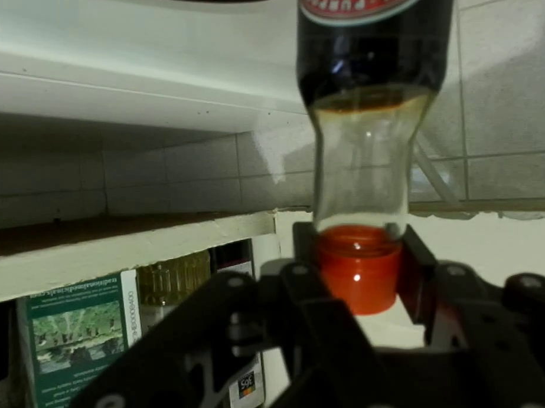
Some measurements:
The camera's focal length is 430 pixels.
Which of the soy sauce bottle @ 377,55 and the spot at 208,166 is the camera farther from?
Answer:
The spot at 208,166
Determine whether the spot at 421,396 is positioned farther from the camera than the spot at 147,295. Return a boolean.
Answer:
False
Which object lies further away from the lens, the spot at 379,134 or the spot at 87,121?
Answer:
The spot at 87,121
Less than 400 mm between the lens and the spot at 506,55? Return a boolean.
Answer:
True
How far is the soy sauce bottle @ 377,55 from the spot at 379,134?
Answer:
23 mm
